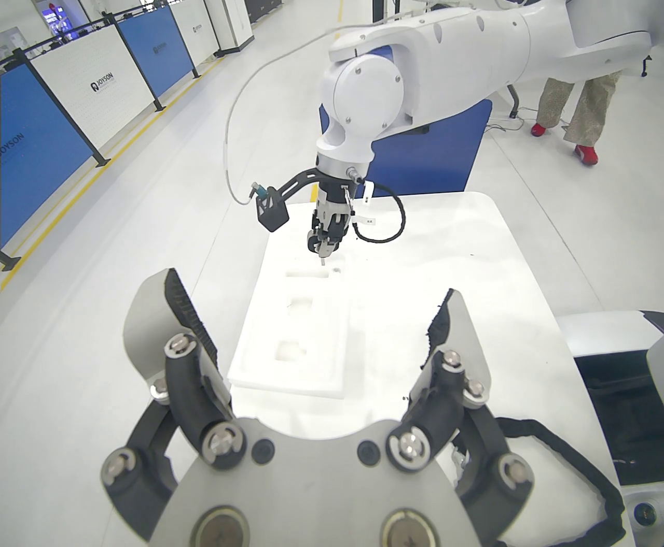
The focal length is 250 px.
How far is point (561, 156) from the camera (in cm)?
162.1
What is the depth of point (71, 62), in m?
2.232
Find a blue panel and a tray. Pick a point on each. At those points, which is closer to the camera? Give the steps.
Blue panel: at (429, 155), depth ≈ 64.2 cm
Tray: at (294, 330), depth ≈ 46.5 cm
Depths: 46.5 < 64.2
Closer: tray
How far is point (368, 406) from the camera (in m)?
0.398
